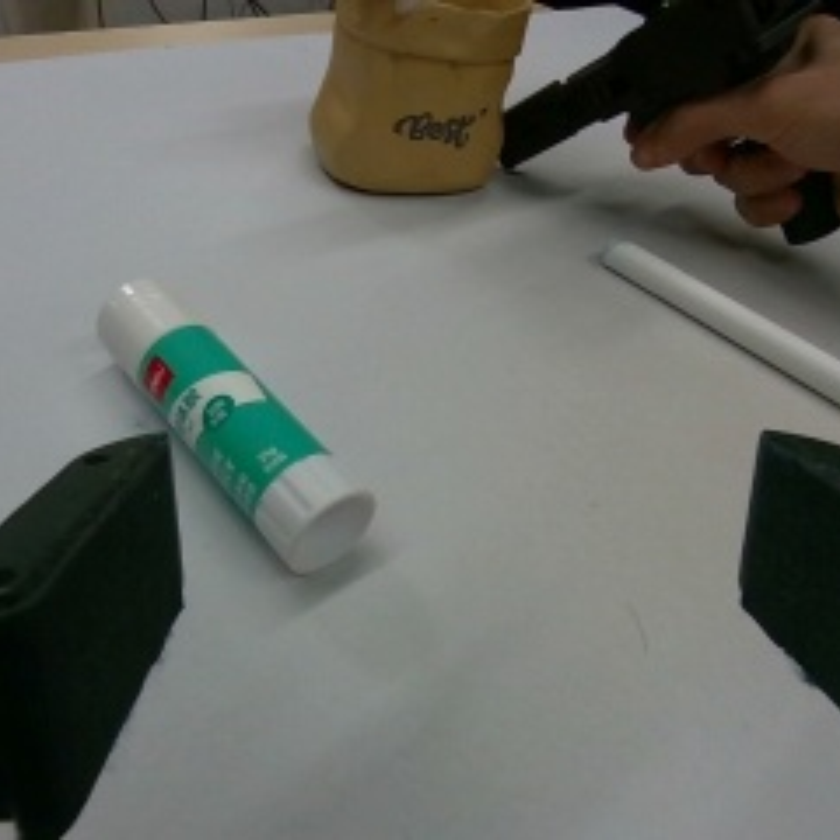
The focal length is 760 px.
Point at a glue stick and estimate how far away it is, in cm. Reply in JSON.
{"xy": [260, 453], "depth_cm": 17.8}
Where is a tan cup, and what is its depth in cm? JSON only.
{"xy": [404, 113], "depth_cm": 29.3}
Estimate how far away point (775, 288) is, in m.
0.32
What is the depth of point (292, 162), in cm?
33.8
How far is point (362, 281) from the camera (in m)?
0.28
